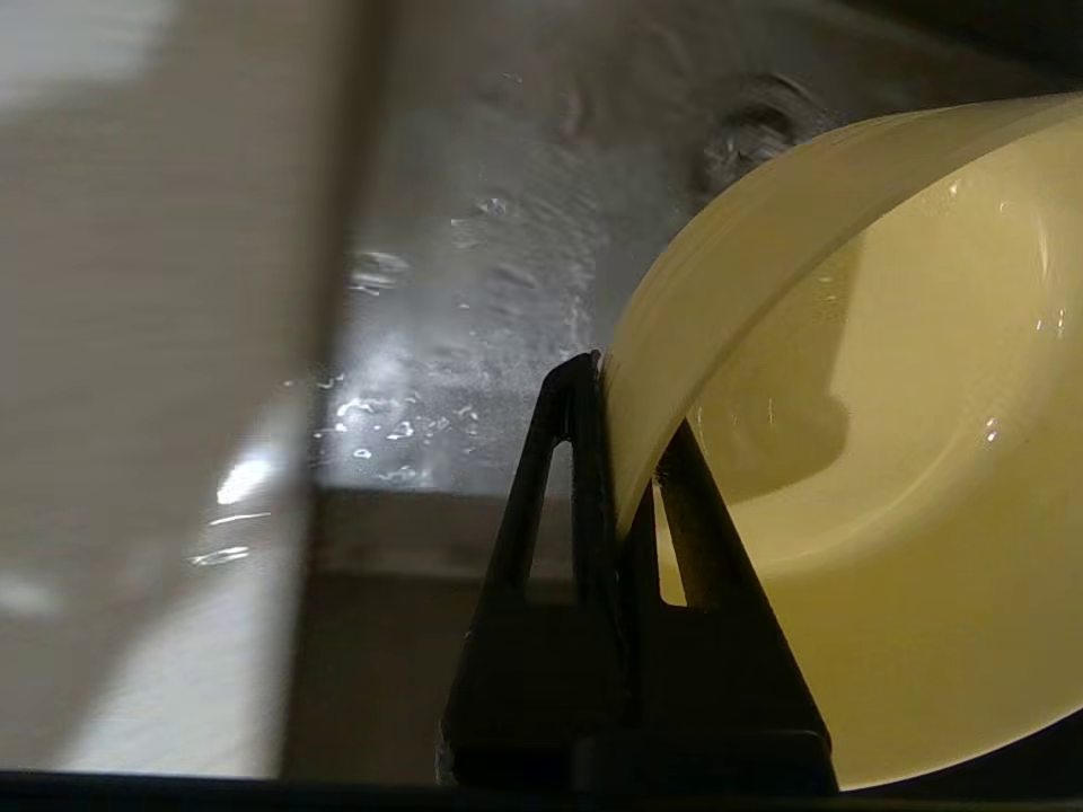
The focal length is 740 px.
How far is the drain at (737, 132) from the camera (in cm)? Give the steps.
Real size ≈ 7.8 cm
Edge pixels: (699, 156), (805, 92)
Size in pixels = √((805 - 699)² + (156 - 92)²) = 124 px
Distance from the camera = focal length × real size / size in pixels = 740 × 7.8 / 124 = 46.5 cm
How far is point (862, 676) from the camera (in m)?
0.157
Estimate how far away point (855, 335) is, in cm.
15.3
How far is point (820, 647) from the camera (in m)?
0.161
